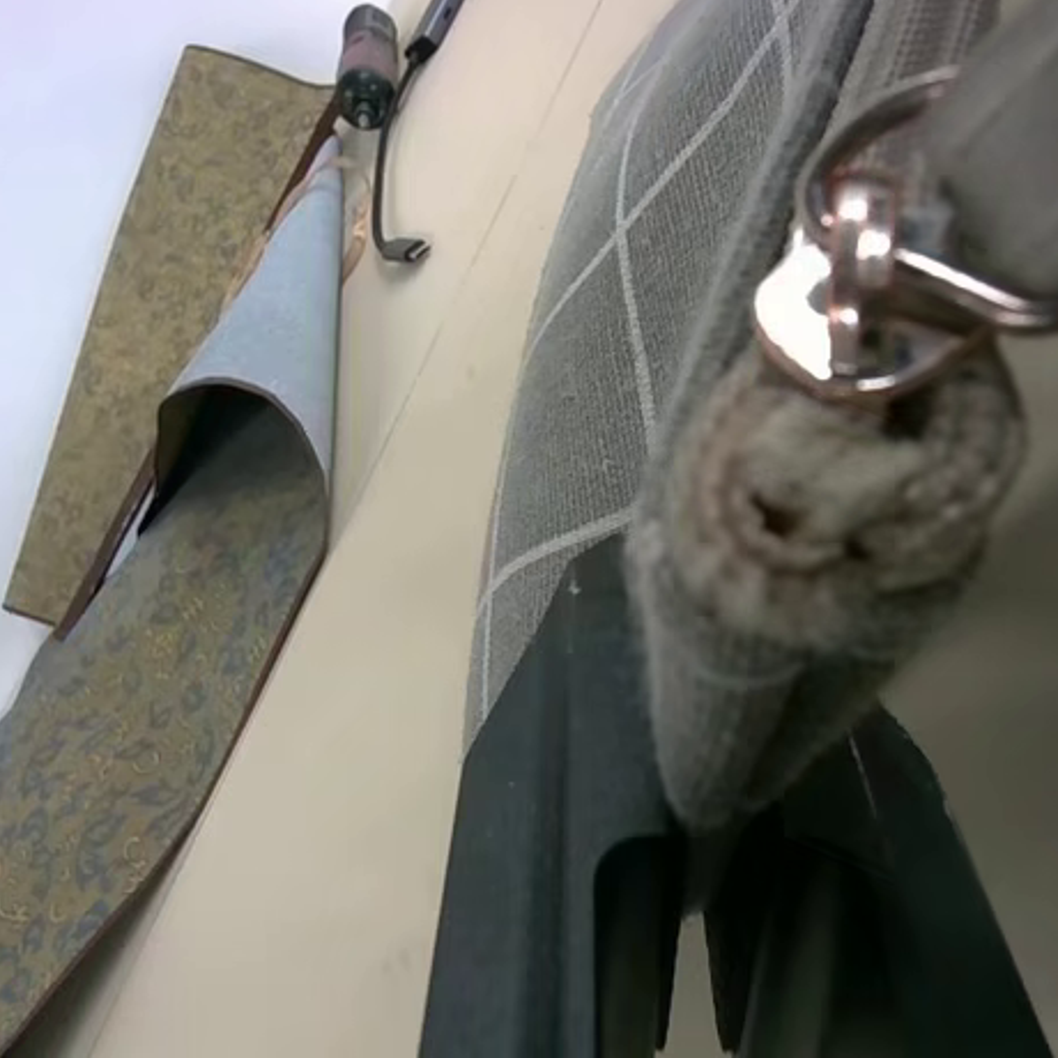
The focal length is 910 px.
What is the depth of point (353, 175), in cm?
40.5
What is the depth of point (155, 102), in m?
0.474
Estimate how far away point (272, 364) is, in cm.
28.8
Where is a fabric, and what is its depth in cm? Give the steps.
Position in the image: (235, 125)
Opposite edges: (23, 537), (261, 67)
Span in pixels = √((261 − 23)² + (537 − 67)²) = 527 px
True span ≈ 26.4 cm
Depth = focal length × true span ÷ span in pixels = 910 × 26.4 ÷ 527 = 45.6 cm
